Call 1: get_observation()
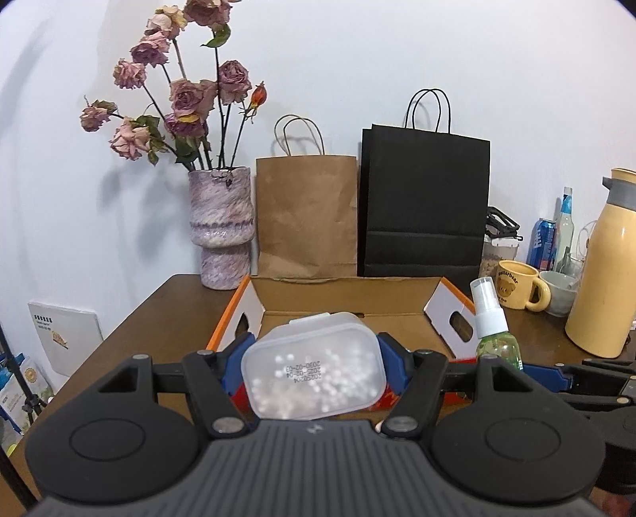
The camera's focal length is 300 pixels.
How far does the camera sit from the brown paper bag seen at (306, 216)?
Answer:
587 mm.
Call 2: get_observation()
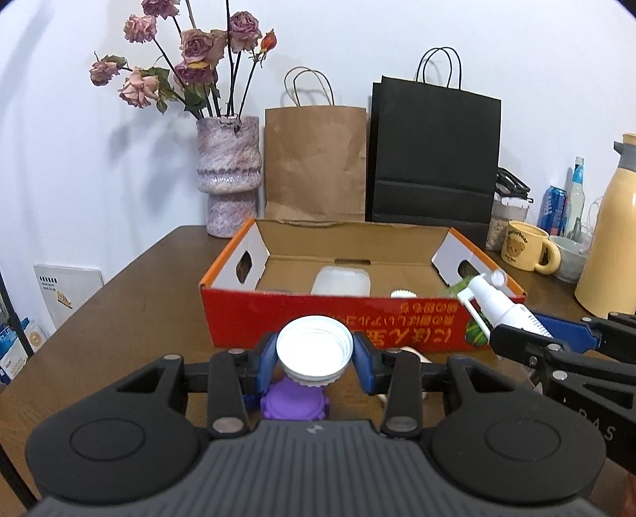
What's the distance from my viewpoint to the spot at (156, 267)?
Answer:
453 mm.
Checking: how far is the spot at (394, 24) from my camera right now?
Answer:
475 mm.
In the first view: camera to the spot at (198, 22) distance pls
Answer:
276 mm.
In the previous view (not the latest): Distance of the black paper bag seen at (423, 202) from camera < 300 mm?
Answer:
No.
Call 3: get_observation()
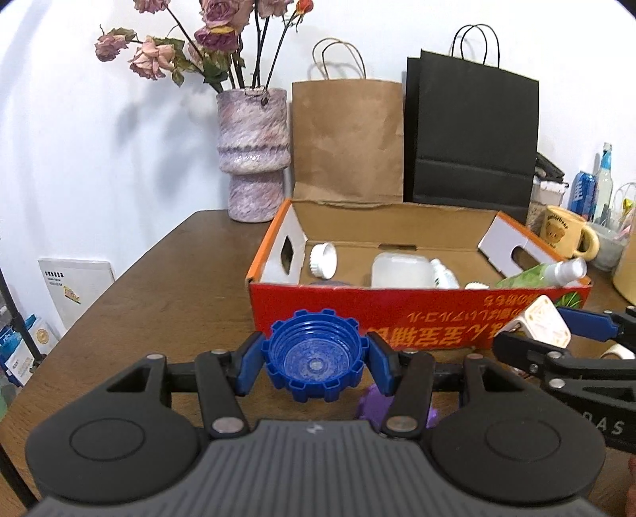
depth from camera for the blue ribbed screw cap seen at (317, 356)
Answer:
145 mm.
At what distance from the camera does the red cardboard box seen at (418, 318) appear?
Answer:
217 mm.
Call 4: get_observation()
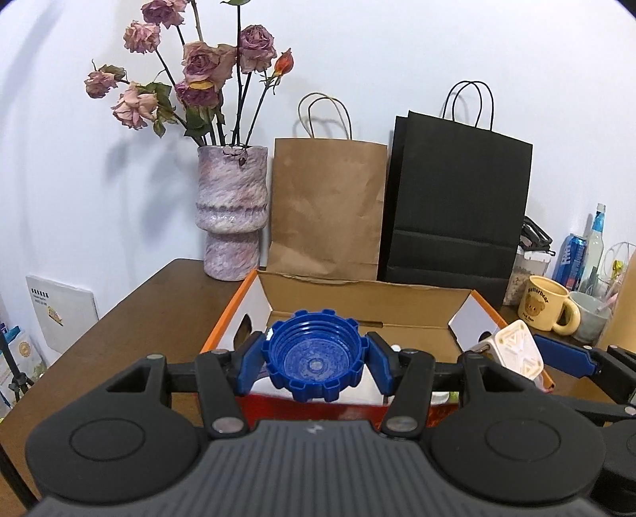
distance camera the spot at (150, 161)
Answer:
574 mm.
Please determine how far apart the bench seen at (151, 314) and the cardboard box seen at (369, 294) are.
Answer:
330 mm.
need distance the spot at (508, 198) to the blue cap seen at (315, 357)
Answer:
483 mm.
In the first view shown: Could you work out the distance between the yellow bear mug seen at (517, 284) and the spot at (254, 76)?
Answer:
706 mm.
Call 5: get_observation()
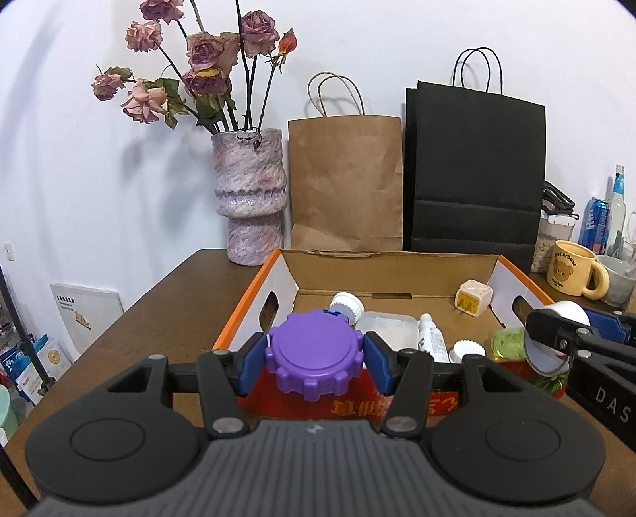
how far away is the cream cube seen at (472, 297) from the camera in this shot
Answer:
355 mm.
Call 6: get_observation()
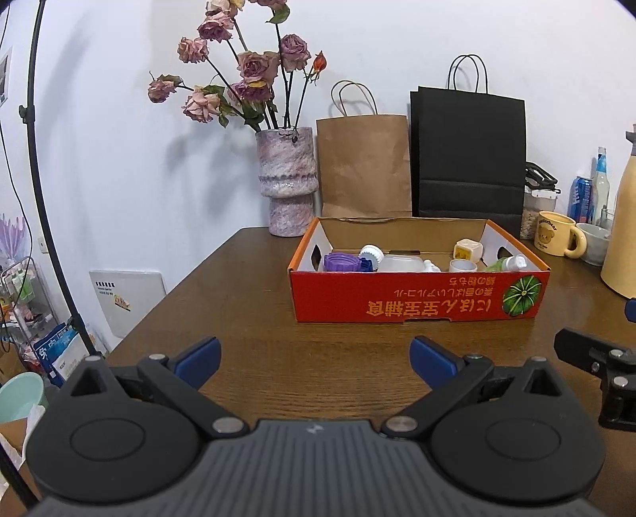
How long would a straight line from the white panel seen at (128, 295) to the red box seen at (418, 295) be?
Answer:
1073 mm.
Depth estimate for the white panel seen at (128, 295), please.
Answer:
981 mm.
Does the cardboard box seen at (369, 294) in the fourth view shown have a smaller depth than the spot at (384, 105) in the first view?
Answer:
Yes.
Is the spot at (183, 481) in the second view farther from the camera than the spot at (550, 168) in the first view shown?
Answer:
No.
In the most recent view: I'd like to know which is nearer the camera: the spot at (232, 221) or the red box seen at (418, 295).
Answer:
The red box seen at (418, 295).
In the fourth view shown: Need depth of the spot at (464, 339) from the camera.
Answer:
378 mm.
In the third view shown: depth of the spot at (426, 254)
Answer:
419 mm.
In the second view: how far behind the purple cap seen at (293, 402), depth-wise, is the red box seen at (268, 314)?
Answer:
55 mm.
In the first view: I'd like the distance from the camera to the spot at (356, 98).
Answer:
568 mm.
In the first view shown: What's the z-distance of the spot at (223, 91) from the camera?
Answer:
398 mm.
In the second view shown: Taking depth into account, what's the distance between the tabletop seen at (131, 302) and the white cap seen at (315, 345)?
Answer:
327 mm.
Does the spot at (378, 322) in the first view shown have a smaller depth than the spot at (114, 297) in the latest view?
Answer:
Yes.
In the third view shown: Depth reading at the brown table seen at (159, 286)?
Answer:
336 mm.
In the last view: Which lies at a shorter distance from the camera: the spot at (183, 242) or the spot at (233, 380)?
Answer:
The spot at (233, 380).
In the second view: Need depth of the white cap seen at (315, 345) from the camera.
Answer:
145 mm.
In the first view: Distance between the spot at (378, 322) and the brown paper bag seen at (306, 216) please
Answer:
252 mm.
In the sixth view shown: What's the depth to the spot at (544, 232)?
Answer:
503 mm.
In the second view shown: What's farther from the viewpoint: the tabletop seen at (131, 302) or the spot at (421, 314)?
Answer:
The tabletop seen at (131, 302).
